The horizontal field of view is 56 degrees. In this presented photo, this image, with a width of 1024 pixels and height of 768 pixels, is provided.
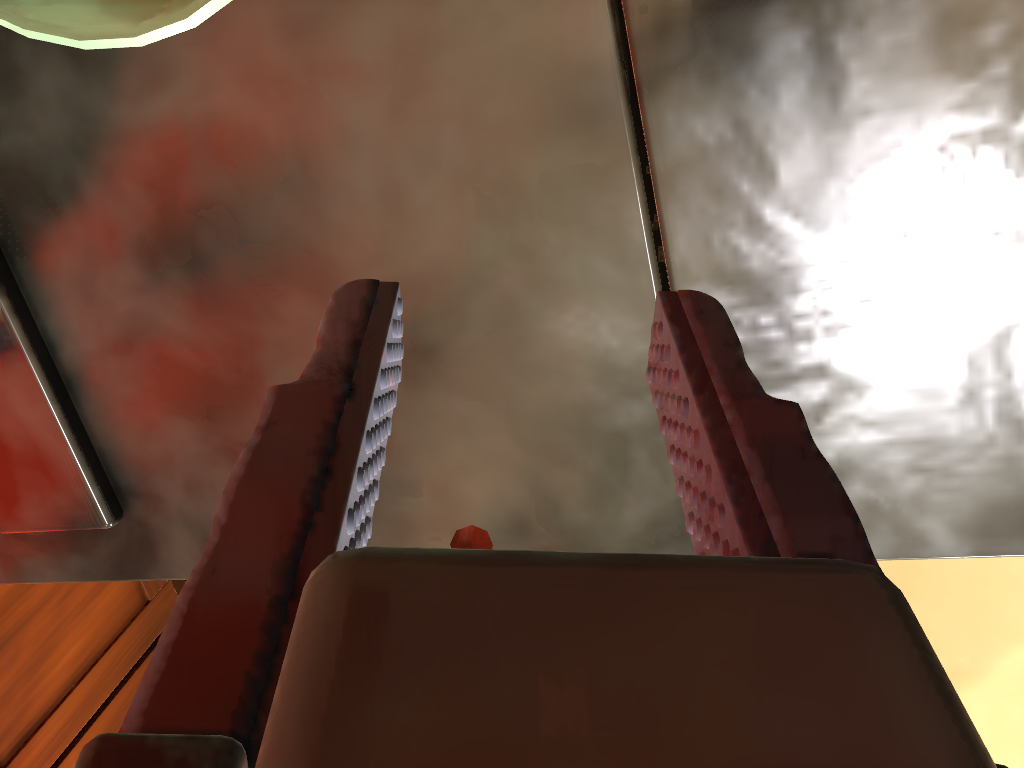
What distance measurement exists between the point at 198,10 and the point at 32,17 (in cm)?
4.0

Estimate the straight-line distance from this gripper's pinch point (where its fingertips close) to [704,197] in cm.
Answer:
9.4

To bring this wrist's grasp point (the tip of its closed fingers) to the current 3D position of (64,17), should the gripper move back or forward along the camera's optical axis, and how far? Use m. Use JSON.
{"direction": "forward", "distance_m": 0.034}

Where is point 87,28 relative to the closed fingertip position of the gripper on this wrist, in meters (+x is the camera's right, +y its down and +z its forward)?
(-0.090, -0.064, 0.031)

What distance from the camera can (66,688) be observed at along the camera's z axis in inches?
47.26

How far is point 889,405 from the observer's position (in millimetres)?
255

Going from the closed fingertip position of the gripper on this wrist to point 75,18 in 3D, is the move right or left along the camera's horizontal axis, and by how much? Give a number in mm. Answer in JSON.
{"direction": "left", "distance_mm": 94}

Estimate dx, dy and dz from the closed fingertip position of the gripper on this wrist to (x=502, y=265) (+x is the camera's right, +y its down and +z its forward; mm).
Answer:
(-5, -23, 96)

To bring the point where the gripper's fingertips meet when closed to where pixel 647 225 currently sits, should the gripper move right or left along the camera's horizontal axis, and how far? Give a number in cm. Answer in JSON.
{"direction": "right", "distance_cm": 3.2}

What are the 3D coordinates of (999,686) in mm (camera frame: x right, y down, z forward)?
(614, 381, 1222)

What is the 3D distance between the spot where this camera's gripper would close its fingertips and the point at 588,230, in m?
0.092

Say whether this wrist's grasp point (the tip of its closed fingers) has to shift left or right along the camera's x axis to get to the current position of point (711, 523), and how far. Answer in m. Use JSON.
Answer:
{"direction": "right", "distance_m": 0.022}

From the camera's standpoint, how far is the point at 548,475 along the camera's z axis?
0.292 m

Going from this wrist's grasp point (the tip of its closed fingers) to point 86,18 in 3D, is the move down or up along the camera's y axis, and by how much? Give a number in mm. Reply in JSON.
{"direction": "up", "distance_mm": 67}

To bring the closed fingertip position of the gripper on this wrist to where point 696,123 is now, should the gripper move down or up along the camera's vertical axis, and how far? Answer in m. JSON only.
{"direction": "up", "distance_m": 0.053}

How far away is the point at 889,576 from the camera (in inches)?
46.78

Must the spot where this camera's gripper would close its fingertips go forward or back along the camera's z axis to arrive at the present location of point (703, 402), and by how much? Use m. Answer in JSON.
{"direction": "back", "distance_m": 0.037}

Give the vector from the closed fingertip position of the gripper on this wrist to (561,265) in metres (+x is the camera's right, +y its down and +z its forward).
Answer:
(0.011, -0.022, 0.091)
